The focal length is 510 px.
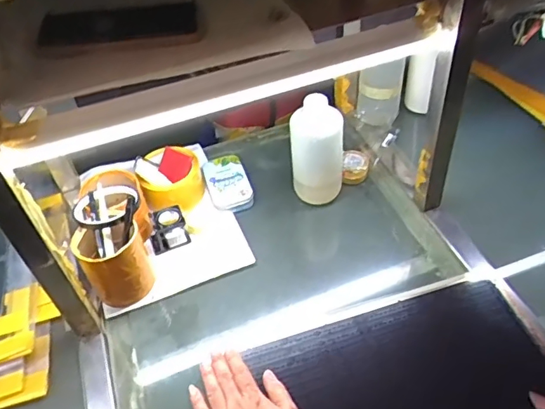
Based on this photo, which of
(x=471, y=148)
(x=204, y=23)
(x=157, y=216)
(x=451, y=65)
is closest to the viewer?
(x=204, y=23)

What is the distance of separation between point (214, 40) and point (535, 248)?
0.806 metres

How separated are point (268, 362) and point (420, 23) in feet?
1.438

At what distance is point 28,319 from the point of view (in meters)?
0.660

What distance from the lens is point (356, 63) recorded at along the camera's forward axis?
0.591 meters

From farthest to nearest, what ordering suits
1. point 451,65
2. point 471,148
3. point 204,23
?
point 471,148 > point 451,65 > point 204,23

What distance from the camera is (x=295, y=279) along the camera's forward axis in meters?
0.757

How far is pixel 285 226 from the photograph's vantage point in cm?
78.1

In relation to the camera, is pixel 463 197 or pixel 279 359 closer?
pixel 279 359

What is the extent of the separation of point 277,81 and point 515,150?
556mm

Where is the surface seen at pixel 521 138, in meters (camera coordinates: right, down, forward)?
(0.438, -0.115, 0.892)

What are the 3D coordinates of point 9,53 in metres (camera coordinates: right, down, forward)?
(-0.259, -0.149, 0.499)

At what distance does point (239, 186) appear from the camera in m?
0.809

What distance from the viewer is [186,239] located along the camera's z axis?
768mm

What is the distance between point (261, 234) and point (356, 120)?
283mm

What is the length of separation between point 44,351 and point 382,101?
64.7cm

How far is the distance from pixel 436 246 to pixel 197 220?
0.356m

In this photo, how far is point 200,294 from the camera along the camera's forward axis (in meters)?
0.702

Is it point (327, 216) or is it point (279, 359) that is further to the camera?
point (327, 216)

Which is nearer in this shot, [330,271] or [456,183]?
[330,271]

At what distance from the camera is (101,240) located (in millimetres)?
664

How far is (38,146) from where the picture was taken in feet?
1.651

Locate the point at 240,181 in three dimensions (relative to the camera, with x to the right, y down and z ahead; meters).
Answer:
(-0.052, -0.036, 0.813)
